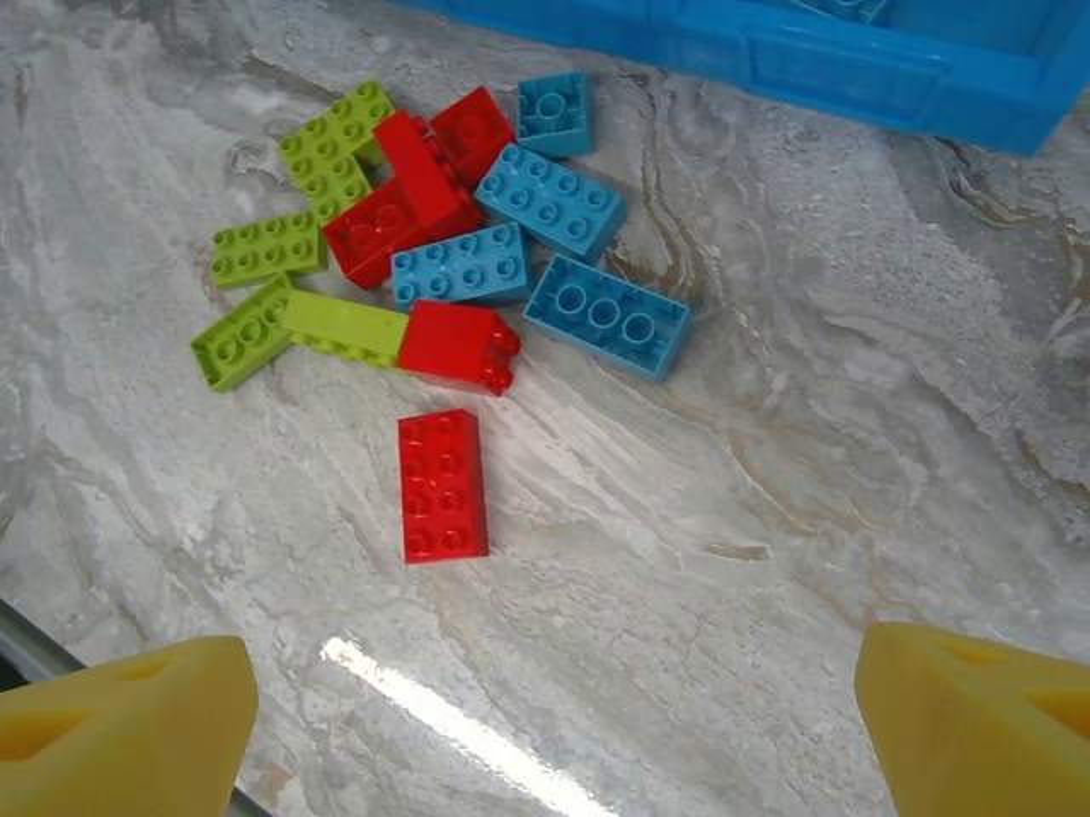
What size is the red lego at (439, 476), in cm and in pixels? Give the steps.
True span ≈ 6.3 cm
Endpoints: (434, 414), (447, 559)
Span in the image = √((447 − 434)² + (559 − 414)²) = 146 px
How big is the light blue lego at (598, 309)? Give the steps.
True span ≈ 6.6 cm
Endpoints: (540, 282), (678, 347)
Span in the image = √((678 − 540)² + (347 − 282)²) = 153 px
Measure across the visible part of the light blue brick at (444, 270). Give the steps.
True span ≈ 6.5 cm
Endpoints: (394, 276), (528, 261)
Span in the image = √((528 − 394)² + (276 − 261)²) = 135 px
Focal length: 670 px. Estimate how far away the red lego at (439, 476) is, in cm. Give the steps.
Distance from the camera = focal length × true span / span in the image = 670 × 6.3 / 146 = 28.9 cm
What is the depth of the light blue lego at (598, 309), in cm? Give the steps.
Distance from the camera = focal length × true span / span in the image = 670 × 6.6 / 153 = 28.9 cm
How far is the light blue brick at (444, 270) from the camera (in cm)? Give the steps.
Distance from the camera = focal length × true span / span in the image = 670 × 6.5 / 135 = 32.3 cm
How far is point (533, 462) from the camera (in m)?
0.295
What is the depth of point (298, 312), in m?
0.306
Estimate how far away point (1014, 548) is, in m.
0.242
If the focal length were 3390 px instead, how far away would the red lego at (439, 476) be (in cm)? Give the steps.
Distance from the camera = focal length × true span / span in the image = 3390 × 6.3 / 146 = 146.3 cm
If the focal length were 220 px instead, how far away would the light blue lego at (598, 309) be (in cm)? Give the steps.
Distance from the camera = focal length × true span / span in the image = 220 × 6.6 / 153 = 9.5 cm
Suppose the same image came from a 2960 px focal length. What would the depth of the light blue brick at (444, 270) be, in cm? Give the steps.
Distance from the camera = focal length × true span / span in the image = 2960 × 6.5 / 135 = 142.5 cm
